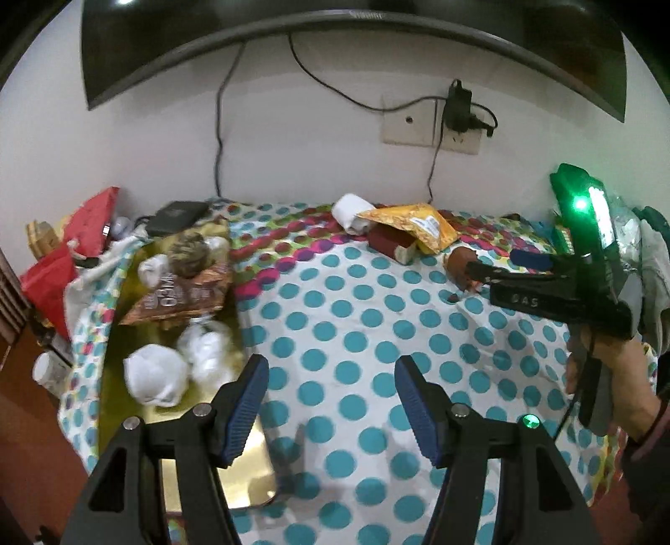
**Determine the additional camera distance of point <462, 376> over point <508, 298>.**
5.5 cm

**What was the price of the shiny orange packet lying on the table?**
The photo cannot show that.

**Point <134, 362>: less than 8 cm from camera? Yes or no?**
No

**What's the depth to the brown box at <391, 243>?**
31.9 cm

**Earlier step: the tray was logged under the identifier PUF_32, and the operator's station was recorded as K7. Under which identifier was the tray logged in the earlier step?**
PUF_32

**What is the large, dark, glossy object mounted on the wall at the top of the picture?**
It appears to be a television screen.

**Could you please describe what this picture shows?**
A table with a polka-dot cloth holds a golden tray of wrapped items and some packets, with black gripper jaws in the foreground and a hand holding another gripper device on the right.

